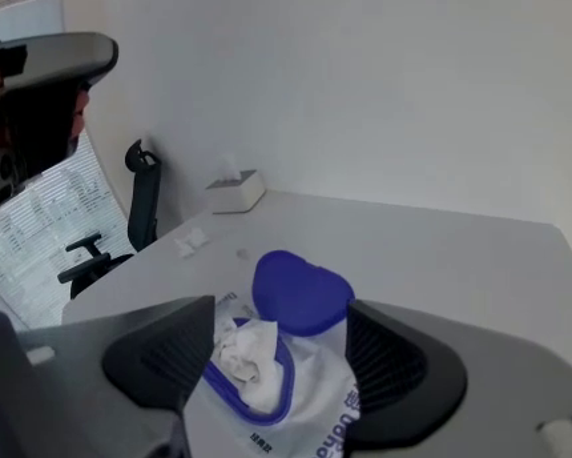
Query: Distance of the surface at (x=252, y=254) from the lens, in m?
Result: 0.341 m
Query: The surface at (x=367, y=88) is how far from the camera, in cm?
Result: 27.4 cm
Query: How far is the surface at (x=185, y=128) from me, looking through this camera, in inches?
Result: 24.3 in
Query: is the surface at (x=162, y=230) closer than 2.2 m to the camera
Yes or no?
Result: Yes
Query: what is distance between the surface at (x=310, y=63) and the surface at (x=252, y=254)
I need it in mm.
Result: 364 mm
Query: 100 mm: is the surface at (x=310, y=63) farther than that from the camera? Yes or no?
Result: Yes
